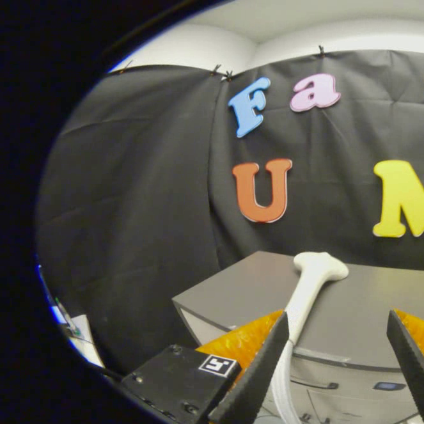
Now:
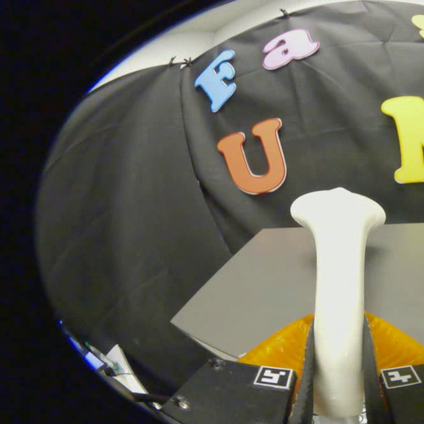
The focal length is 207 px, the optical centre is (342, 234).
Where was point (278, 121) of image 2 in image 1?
[289, 163]
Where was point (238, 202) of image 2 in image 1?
[238, 224]
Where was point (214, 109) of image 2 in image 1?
[239, 134]
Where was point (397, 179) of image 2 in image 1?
[375, 232]
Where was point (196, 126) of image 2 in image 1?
[219, 145]
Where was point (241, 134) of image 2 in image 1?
[256, 165]
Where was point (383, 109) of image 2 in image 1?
[375, 170]
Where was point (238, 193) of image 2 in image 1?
[240, 217]
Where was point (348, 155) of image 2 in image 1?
[338, 204]
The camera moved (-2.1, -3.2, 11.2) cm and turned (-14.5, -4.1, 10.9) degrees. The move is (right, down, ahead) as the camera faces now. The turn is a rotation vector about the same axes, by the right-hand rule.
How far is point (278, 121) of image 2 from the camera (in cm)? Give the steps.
Same point in image 1: (289, 163)
Lens distortion: too large to triangulate
Depth by eye ≈ 54.8 cm
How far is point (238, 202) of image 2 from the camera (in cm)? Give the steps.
Same point in image 1: (238, 224)
Lens distortion: too large to triangulate
Depth by eye ≈ 72.4 cm
